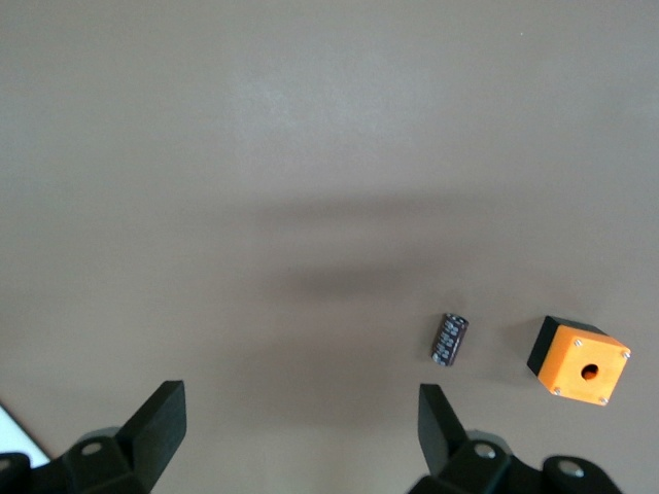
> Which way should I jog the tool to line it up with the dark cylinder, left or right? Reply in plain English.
Aligning the TCP with the dark cylinder requires a shift to the right.
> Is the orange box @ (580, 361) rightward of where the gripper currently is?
yes
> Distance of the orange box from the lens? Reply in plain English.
From where the picture was taken, the orange box is about 46.7 cm away.
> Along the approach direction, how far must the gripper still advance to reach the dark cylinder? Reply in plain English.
Along the tool axis, the dark cylinder sits beyond the tool tip by 32.5 cm.
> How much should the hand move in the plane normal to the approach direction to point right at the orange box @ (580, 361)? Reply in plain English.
The alignment correction needed for the orange box @ (580, 361) in the end effector's frame is 30.7 cm right and 10.9 cm down.
